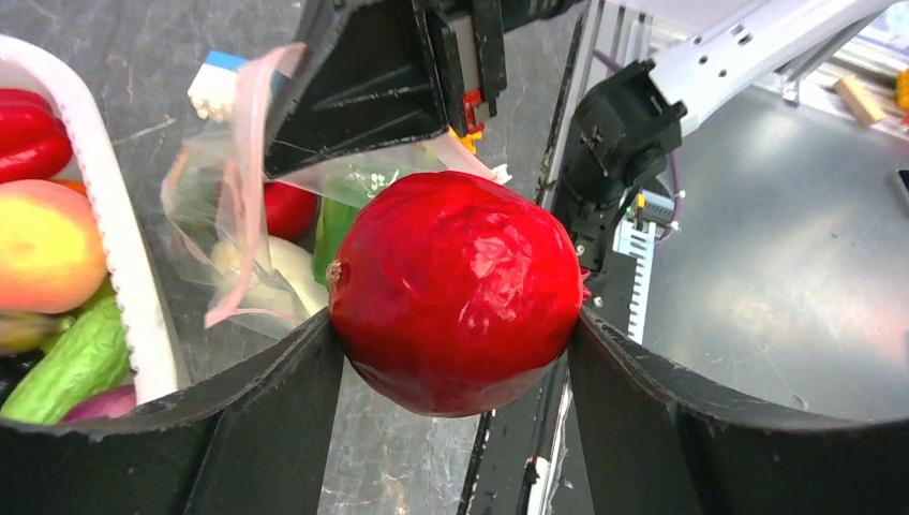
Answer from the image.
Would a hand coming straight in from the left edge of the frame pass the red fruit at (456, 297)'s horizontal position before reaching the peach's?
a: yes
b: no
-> b
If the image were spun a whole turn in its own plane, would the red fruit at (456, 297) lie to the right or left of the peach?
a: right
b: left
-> a
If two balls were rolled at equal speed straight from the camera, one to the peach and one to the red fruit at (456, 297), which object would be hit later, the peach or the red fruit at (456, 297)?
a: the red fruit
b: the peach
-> b
